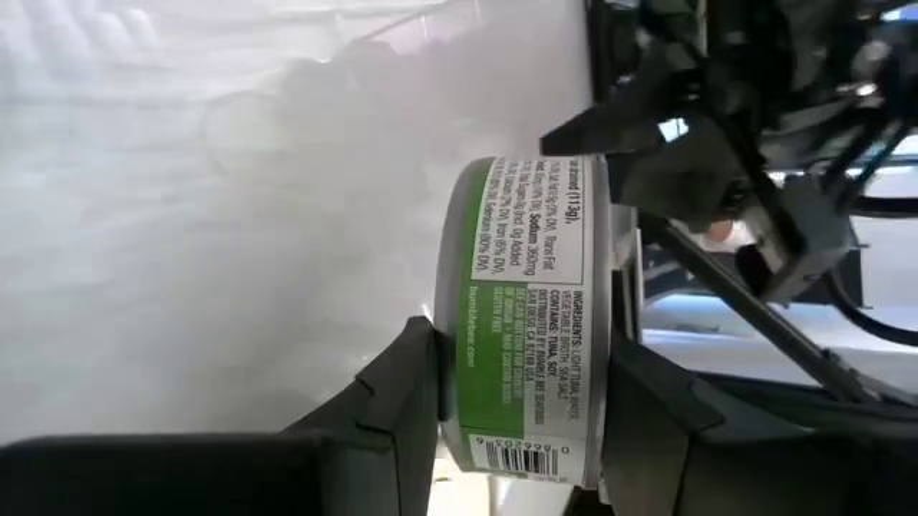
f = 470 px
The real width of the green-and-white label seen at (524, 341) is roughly 0.9 inches.
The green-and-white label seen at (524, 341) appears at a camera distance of 3.4 inches.
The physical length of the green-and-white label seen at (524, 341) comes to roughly 2.6 inches.
